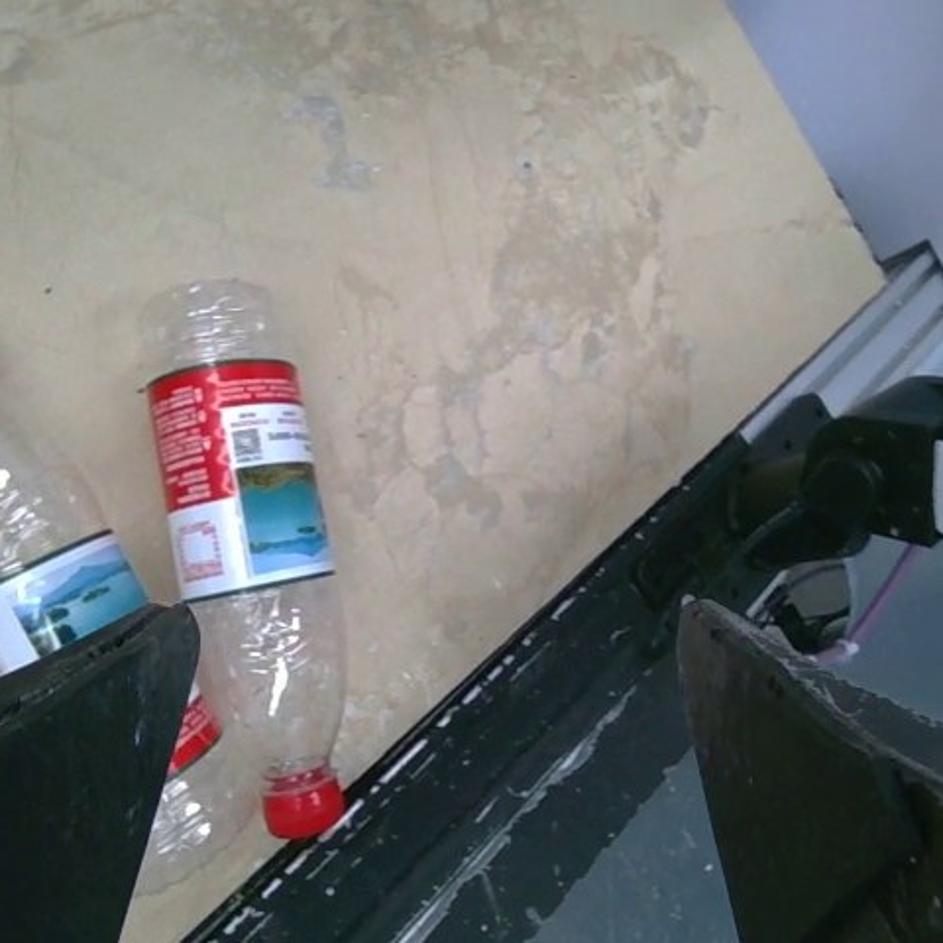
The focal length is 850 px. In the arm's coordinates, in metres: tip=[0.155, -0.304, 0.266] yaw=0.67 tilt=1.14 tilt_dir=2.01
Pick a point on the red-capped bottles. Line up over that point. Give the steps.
Red-capped bottles: at (222, 474)
Going straight down, the gripper lands at: (190, 655)
Error right in the image ≈ -0.004 m
Error up in the image ≈ 0.067 m
Image right, in the arm's axes = (cos(yaw), sin(yaw)) = (cos(0.67), sin(0.67)) = (0.784, 0.621)
Image up, in the arm's axes = (-sin(yaw), cos(yaw)) = (-0.621, 0.784)
Move = error right × image right + error up × image up = -0.004 × (0.784, 0.621) + 0.067 × (-0.621, 0.784) = (-0.045, 0.050) m
New position = tip + move = (0.155, -0.304) + (-0.045, 0.050) = (0.110, -0.254) m
Distance to move = √((-0.045)² + 0.050²) = 0.067 m
Lined up before the move (within 0.02 m)? 0.067 ≥ 0.02, so no
